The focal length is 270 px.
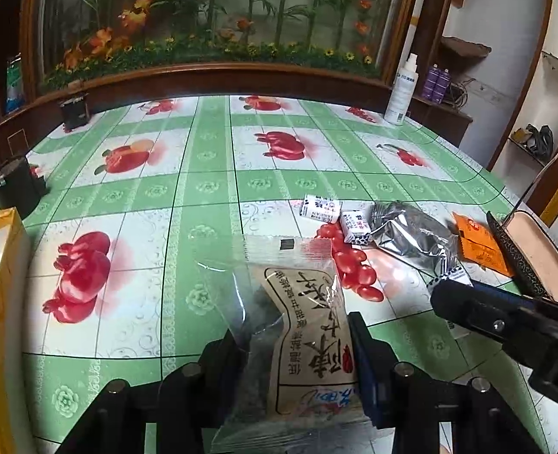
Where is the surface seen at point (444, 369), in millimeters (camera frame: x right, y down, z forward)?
(113, 96, 136)

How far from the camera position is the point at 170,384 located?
6.7cm

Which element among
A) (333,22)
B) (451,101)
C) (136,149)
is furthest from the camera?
(451,101)

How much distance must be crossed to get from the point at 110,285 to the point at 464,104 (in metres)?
1.885

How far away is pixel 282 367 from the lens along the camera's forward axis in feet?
0.265

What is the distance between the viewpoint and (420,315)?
0.557 feet

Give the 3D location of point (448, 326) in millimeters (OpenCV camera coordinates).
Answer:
(131, 75, 163)

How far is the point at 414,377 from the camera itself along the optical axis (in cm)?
6.6

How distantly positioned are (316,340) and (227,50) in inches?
49.32

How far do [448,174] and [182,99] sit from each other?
20.48 inches

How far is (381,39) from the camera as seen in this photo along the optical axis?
107.2 cm

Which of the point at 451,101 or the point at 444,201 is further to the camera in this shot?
the point at 451,101

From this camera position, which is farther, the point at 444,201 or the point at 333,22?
the point at 333,22

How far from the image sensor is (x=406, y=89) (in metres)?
0.469

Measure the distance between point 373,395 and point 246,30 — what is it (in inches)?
51.59

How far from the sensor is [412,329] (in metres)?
0.160

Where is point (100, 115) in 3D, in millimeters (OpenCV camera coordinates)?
(-367, -233, 416)

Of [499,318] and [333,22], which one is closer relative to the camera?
[499,318]

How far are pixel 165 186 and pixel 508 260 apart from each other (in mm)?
383

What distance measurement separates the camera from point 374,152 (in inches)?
14.61

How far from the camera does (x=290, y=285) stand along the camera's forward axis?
10.1 centimetres

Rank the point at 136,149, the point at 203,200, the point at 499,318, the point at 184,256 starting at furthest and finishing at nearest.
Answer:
the point at 136,149
the point at 203,200
the point at 184,256
the point at 499,318

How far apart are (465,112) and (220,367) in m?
1.865
